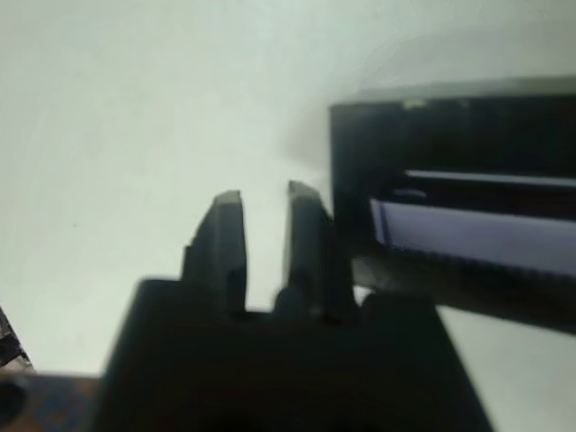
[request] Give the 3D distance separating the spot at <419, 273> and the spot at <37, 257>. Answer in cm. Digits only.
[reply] 33.4
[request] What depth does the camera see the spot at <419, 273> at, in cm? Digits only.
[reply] 8.5
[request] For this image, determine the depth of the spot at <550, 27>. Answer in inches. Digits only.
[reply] 3.1
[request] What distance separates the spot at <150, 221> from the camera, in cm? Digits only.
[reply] 18.4
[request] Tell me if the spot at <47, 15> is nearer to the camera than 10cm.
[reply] no
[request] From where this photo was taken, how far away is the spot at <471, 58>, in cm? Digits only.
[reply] 8.8
